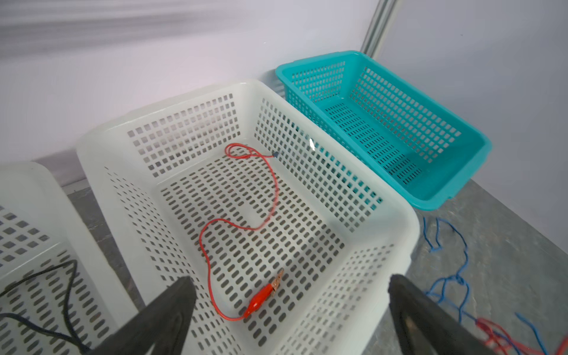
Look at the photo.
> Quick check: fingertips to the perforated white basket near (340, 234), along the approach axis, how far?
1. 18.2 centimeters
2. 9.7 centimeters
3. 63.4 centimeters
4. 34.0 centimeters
1
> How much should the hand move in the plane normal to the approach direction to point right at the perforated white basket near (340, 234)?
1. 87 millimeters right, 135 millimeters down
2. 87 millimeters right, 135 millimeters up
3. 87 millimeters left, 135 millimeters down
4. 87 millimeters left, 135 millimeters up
1
